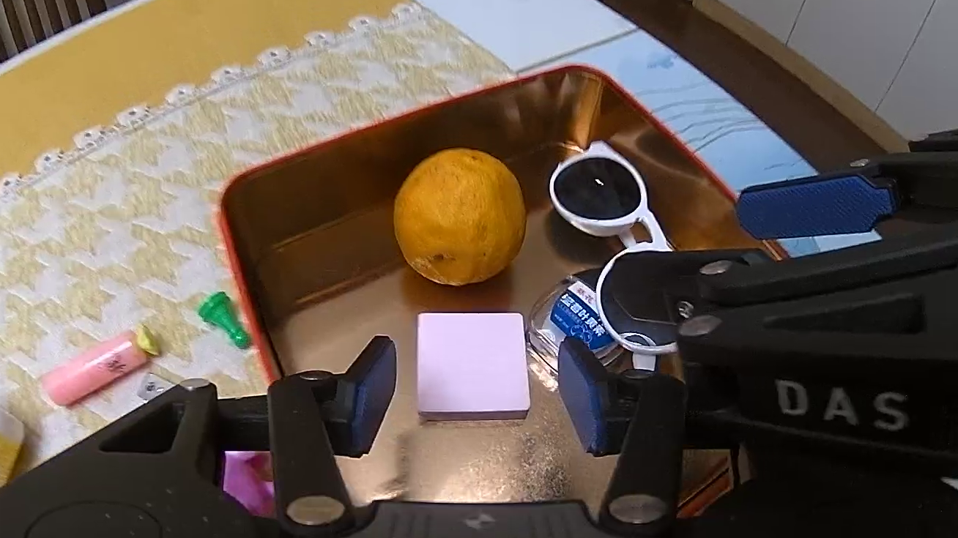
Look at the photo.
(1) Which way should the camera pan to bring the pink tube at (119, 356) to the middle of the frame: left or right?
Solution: left
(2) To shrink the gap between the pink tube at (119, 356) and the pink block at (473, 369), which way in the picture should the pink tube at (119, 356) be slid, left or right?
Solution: right
